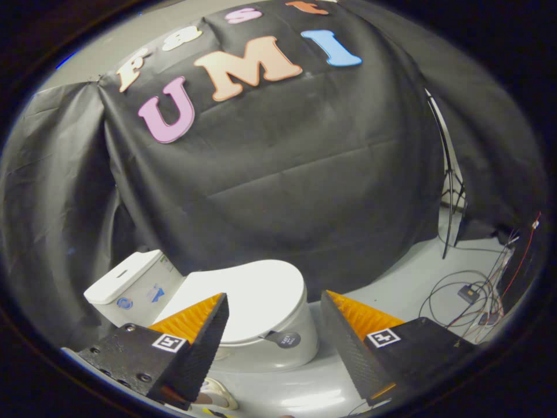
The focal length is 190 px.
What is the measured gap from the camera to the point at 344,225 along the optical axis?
0.67 meters

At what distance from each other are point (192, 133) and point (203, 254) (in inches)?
22.89

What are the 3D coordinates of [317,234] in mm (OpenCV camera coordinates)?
(145, 111, 686)

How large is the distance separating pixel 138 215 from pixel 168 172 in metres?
0.28

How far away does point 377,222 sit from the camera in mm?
655

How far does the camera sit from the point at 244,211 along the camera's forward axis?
2.235 ft

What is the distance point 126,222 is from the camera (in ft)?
2.13

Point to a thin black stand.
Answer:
(454, 191)

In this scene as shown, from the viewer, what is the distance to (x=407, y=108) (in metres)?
0.49

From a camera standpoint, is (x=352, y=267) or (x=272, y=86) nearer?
(x=272, y=86)

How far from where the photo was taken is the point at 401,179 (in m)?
0.60

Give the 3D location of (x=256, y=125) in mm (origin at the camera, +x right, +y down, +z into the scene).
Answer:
(-74, -332, 583)

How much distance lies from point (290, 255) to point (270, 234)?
0.13 metres

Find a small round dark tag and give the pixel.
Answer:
(288, 338)

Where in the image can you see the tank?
[130, 284]

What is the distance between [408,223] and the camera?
65.3 centimetres

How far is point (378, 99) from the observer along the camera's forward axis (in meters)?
0.50

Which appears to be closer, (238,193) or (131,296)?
(131,296)

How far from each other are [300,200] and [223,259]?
1.419 feet

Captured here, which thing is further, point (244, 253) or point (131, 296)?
point (244, 253)
